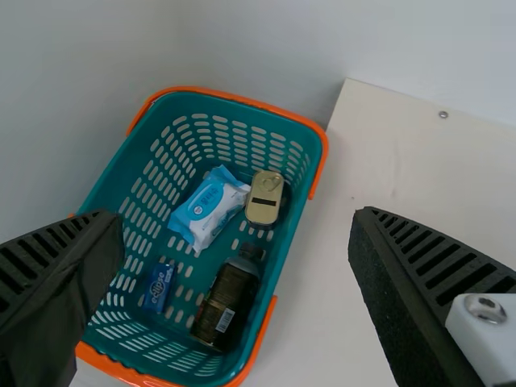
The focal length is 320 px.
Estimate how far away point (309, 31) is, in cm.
49.6
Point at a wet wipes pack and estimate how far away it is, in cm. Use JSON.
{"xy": [208, 209], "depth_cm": 54.0}
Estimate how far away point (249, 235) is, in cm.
57.6
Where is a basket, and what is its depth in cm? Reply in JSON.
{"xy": [225, 97], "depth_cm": 47.9}
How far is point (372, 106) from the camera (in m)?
0.521
